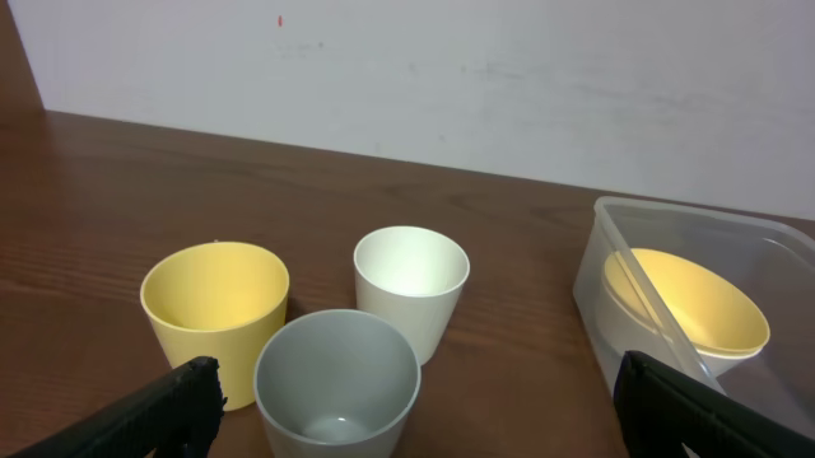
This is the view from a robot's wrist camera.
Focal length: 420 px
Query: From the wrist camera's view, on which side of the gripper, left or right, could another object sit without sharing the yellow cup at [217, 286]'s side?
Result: right
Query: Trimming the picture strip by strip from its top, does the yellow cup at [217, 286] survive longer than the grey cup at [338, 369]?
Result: no
